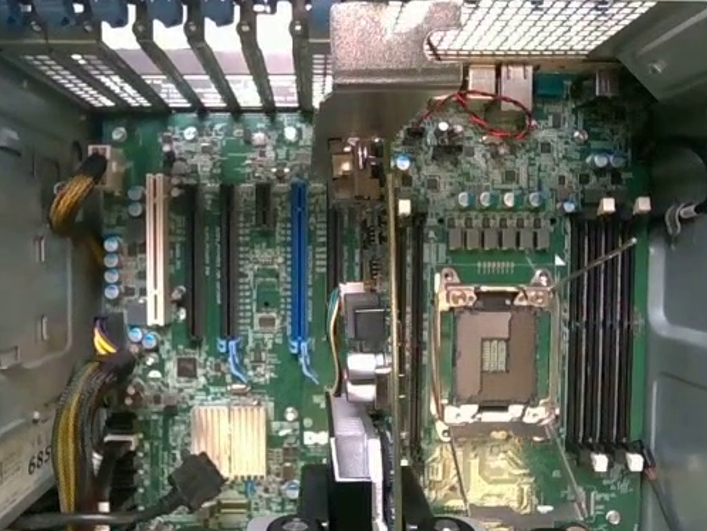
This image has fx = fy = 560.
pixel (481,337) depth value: 33.4 cm
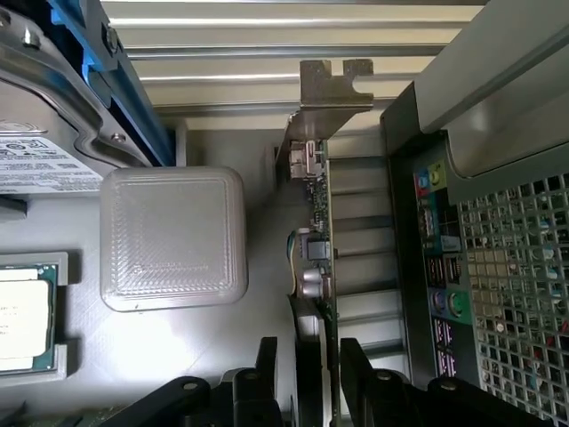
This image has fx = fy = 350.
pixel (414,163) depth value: 21.1 cm
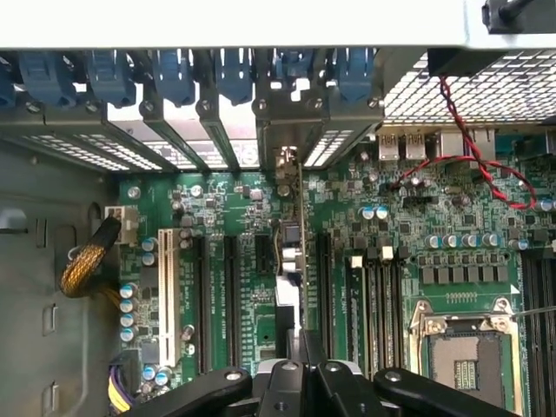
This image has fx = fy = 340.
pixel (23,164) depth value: 14.9 cm
